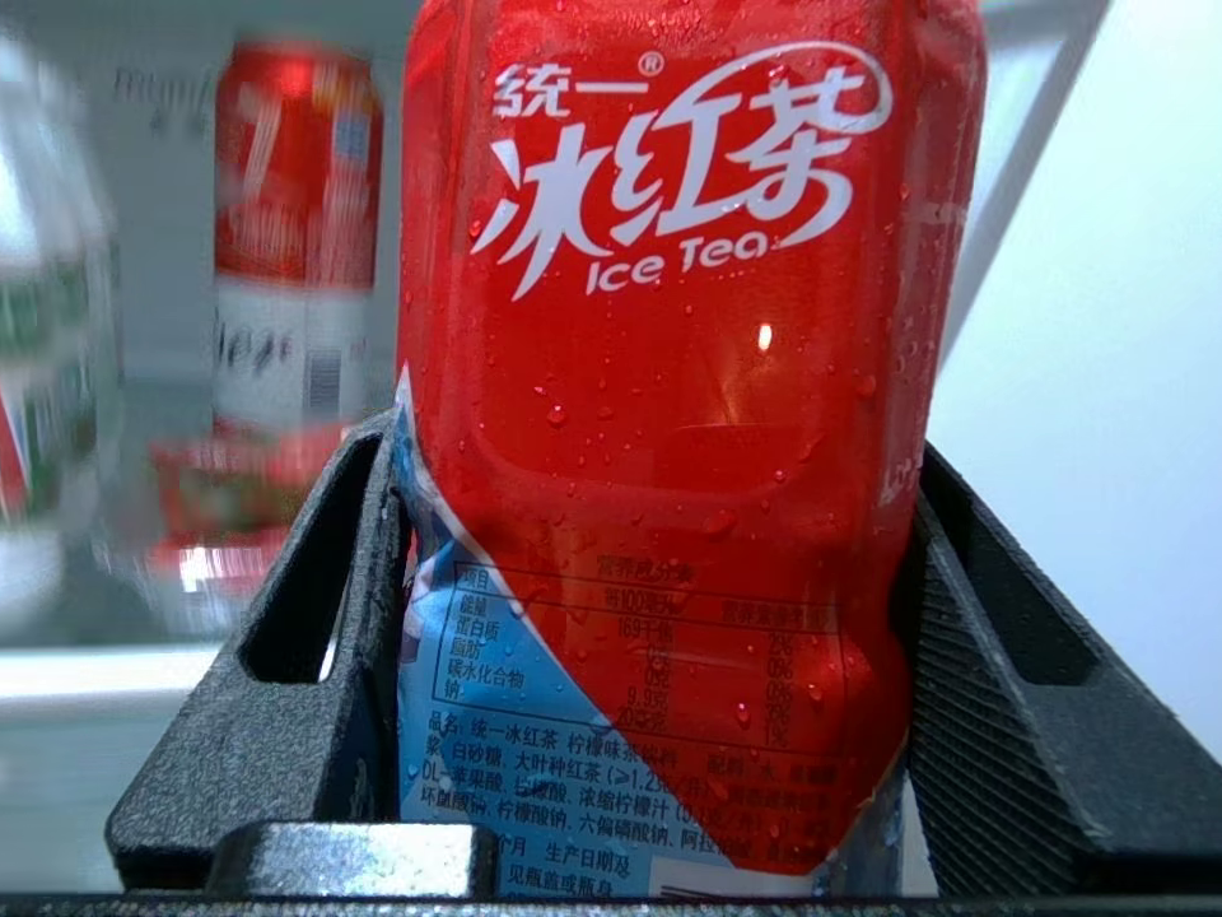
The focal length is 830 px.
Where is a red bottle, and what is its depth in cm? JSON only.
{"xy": [688, 161], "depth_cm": 7.3}
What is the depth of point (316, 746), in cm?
6.7
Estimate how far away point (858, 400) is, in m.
0.072
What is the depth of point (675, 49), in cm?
7.2
